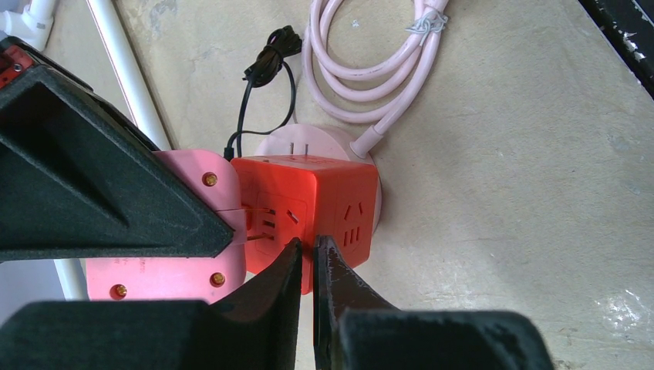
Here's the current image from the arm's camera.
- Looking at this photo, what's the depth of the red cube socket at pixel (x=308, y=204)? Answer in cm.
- approximately 14.0 centimetres
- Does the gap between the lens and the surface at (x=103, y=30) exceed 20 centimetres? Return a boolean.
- true
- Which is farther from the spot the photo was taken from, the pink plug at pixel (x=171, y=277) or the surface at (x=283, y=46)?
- the surface at (x=283, y=46)
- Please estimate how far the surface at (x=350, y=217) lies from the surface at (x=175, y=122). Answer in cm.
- approximately 27.2 centimetres
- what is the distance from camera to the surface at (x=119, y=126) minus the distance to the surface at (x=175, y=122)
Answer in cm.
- approximately -23.7 centimetres
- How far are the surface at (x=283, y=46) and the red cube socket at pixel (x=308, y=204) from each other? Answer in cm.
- approximately 14.0 centimetres
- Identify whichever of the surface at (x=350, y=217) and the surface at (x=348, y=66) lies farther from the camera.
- the surface at (x=348, y=66)
